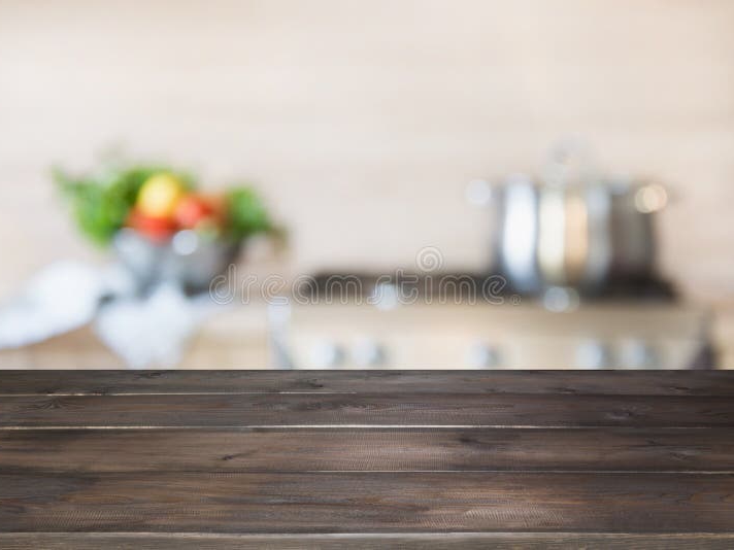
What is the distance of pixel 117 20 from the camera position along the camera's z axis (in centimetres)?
196

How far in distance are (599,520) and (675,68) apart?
1721mm

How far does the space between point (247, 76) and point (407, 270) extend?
0.60 metres

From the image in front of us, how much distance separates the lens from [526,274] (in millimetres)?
1635

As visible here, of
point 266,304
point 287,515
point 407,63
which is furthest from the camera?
point 407,63

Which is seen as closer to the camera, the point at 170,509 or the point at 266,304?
the point at 170,509

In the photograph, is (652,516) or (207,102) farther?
(207,102)

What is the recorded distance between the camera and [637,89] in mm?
1929

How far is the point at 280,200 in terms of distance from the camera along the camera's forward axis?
1.97m

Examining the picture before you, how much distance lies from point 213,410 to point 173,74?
59.9 inches

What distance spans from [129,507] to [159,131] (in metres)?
1.64

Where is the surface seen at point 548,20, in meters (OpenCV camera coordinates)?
(0.43, -0.60, 1.92)

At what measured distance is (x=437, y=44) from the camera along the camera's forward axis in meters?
1.93

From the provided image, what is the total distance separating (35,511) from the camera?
442 mm

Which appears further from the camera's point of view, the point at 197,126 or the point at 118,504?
the point at 197,126

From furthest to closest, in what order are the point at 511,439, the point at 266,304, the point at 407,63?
the point at 407,63 → the point at 266,304 → the point at 511,439

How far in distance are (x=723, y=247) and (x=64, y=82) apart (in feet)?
5.38

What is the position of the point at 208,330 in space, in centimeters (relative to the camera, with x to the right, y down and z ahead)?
(-30, 10, 154)

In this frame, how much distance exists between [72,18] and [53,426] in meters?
1.65

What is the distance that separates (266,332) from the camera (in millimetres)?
1543

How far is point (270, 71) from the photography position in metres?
1.95

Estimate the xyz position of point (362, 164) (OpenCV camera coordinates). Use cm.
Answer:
(-1, -27, 197)

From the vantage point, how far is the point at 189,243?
1.67 m
